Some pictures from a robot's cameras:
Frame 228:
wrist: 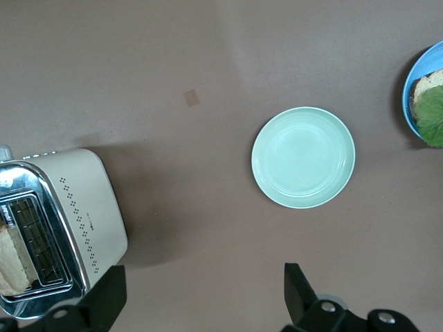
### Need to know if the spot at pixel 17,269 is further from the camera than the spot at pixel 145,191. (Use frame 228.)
no

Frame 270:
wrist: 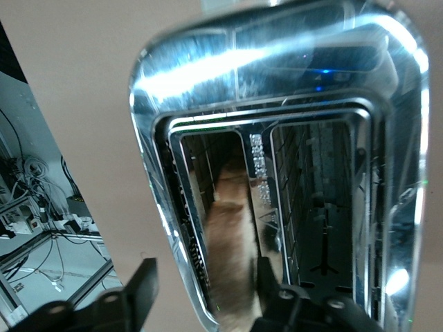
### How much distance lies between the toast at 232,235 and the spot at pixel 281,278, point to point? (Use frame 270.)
around 4.9cm

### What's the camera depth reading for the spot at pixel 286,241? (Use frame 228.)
around 57.5cm

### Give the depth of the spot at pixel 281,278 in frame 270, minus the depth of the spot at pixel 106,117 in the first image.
-36.6cm

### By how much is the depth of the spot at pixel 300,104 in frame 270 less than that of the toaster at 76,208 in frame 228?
30.3cm

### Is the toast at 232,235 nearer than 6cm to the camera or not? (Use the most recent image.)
no

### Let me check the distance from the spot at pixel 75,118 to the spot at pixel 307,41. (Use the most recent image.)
around 39.9cm

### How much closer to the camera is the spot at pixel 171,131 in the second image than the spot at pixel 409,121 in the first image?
35.3cm

